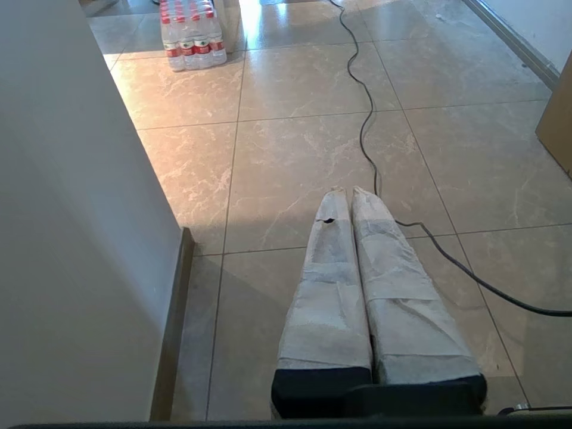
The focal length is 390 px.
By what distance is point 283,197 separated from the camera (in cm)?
113.5

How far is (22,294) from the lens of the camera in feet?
1.391

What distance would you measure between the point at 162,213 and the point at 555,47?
1.528m

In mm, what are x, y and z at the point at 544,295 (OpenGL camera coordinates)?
(585, -184, -832)

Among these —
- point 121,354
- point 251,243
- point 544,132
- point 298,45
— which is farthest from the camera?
point 298,45

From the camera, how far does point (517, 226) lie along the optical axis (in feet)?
3.202

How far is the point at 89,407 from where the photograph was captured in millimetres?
513

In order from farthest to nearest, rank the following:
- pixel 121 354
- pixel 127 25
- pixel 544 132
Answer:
pixel 127 25 → pixel 544 132 → pixel 121 354

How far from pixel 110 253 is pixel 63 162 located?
160mm

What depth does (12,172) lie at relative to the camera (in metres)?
0.433

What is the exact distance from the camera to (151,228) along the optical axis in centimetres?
78.2

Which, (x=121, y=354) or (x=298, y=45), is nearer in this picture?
(x=121, y=354)

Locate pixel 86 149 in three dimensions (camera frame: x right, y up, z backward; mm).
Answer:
(-288, 94, -584)

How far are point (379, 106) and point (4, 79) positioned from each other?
1.213 metres

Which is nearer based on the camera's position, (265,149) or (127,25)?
(265,149)

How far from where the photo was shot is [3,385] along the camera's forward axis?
384 millimetres

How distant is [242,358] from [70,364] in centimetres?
37.9

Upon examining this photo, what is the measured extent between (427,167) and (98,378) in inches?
39.72

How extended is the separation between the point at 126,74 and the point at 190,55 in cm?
31.3

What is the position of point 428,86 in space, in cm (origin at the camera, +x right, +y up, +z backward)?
(56.8, 51.2, -151.4)

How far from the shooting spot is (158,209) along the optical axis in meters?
0.838

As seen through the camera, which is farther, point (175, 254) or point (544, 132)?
point (544, 132)

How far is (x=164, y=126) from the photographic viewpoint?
1.451 metres
